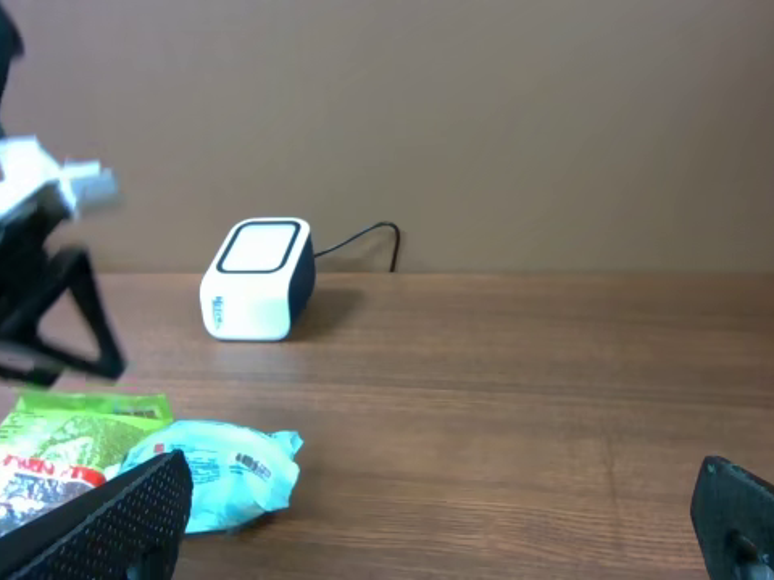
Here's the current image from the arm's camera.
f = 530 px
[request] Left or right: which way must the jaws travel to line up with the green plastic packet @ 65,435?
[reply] Looks like left.
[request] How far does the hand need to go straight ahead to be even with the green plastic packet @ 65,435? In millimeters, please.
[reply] 194 millimeters from the fingertips.
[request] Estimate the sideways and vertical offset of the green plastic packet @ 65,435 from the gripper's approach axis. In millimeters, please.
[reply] Go 247 millimeters to the left and 157 millimeters down.
